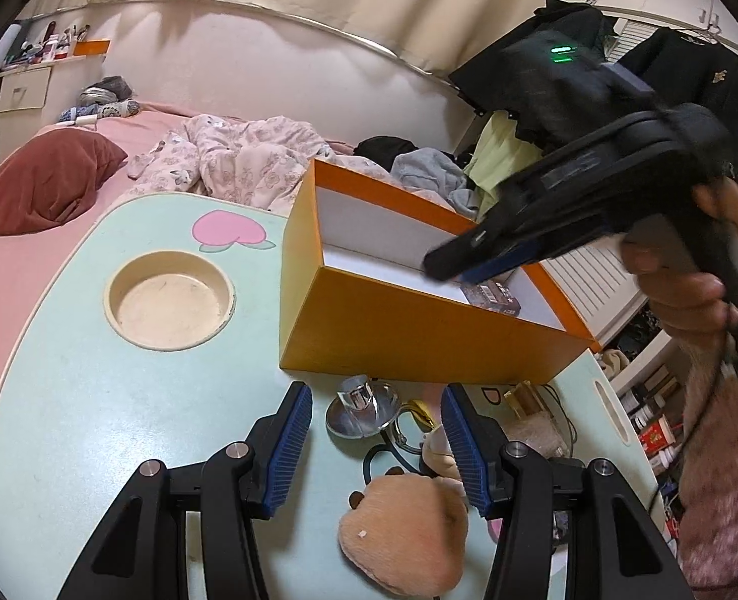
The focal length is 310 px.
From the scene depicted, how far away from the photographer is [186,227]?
204 mm

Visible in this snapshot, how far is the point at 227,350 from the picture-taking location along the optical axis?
0.482 ft

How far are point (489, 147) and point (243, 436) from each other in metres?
1.257

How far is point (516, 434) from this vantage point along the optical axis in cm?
16.0

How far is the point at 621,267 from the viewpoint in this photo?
0.661 meters

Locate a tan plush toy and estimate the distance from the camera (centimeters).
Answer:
(405, 534), 8.4 centimeters

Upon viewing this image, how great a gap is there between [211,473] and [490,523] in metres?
0.143

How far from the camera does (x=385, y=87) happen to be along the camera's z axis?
3.887 feet

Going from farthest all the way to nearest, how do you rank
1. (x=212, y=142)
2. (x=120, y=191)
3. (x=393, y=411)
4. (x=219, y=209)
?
(x=212, y=142)
(x=120, y=191)
(x=219, y=209)
(x=393, y=411)

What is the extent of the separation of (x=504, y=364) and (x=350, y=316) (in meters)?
0.127

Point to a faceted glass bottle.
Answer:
(360, 408)

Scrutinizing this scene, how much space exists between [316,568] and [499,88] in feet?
4.415

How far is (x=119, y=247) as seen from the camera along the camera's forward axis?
156 mm

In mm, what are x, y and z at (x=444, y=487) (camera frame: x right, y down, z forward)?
(31, 76, 108)

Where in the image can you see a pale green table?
[73, 378]

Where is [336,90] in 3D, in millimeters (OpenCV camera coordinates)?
(-150, -940, 1161)

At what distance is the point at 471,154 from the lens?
1.316m

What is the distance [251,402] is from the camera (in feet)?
0.433

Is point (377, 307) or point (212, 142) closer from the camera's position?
point (377, 307)

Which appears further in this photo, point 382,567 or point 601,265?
point 601,265
